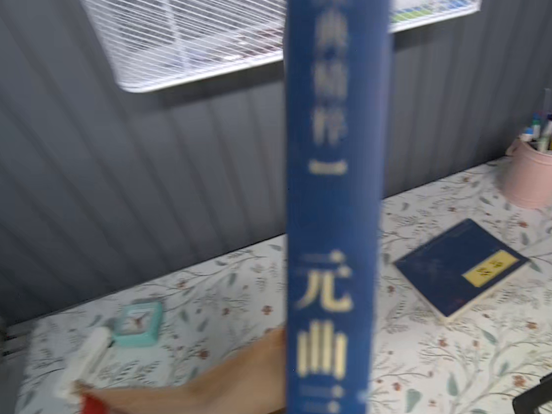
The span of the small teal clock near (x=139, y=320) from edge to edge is 3 in.
